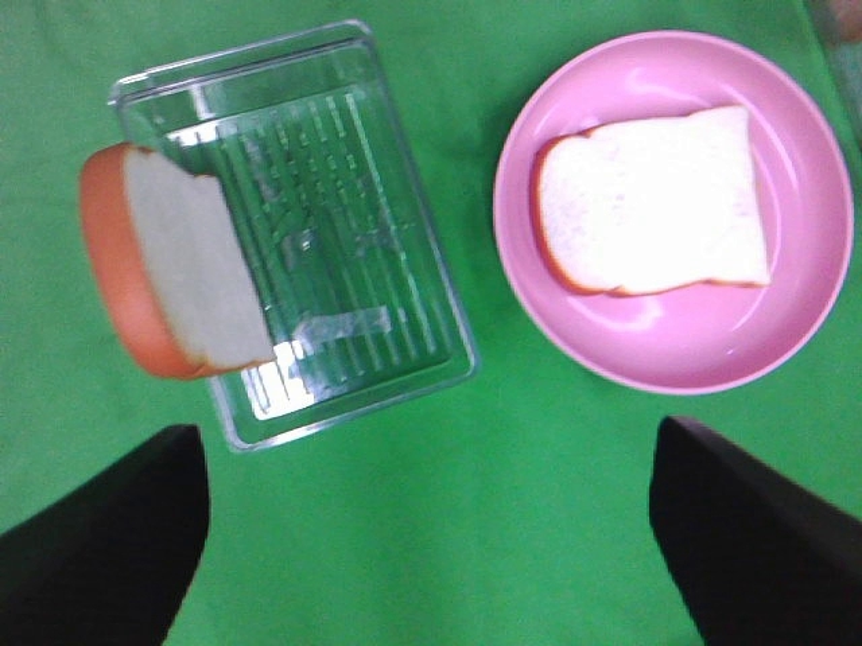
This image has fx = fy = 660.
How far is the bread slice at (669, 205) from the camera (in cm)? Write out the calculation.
True span ≈ 13.3 cm
Edge pixels: (536, 224), (755, 194)
Span in pixels = √((755 - 536)² + (224 - 194)²) = 221 px
Distance from the camera = focal length · true span / span in pixels = 660 · 13.3 / 221 = 39.7 cm
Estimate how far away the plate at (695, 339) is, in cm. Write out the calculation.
True span ≈ 20.5 cm
Edge pixels: (673, 31), (673, 393)
Span in pixels = 393 - 31 = 362 px
Distance from the camera = focal length · true span / span in pixels = 660 · 20.5 / 362 = 37.4 cm
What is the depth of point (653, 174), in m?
0.386
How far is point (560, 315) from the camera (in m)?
0.387
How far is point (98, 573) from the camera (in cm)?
8.3
